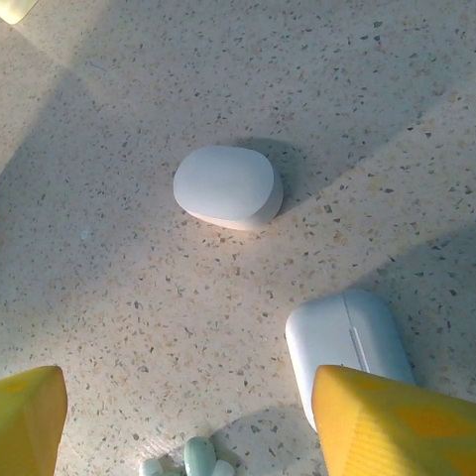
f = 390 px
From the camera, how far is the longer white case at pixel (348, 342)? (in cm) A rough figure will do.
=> ~15cm
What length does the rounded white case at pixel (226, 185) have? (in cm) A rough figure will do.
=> ~6cm
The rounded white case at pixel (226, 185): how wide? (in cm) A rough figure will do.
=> ~4cm
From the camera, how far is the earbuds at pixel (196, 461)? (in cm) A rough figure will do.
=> ~18cm
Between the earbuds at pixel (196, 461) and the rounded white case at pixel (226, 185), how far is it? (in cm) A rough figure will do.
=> ~13cm
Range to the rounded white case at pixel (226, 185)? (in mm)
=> ~198mm
